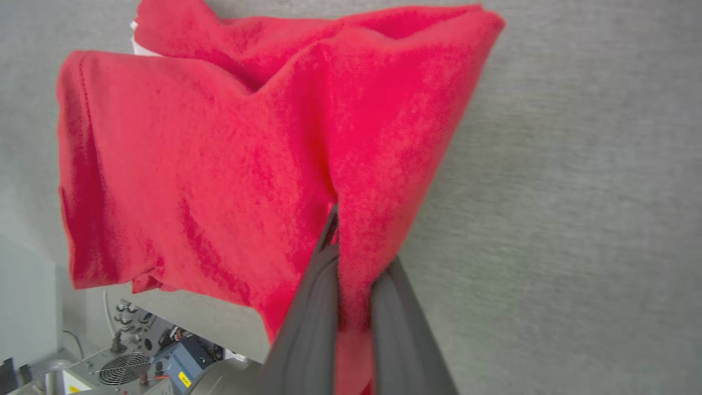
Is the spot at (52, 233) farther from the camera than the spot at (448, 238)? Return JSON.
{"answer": true}
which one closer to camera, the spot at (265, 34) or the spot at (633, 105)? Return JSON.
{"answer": "spot at (633, 105)"}
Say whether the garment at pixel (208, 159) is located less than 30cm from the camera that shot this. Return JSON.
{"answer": true}
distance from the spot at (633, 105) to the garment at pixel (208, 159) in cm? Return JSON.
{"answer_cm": 19.2}
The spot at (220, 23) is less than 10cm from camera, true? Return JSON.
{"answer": false}
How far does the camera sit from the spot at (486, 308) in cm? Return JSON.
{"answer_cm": 13.0}
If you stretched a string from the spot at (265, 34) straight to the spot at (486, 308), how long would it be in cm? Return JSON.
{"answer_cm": 17.3}
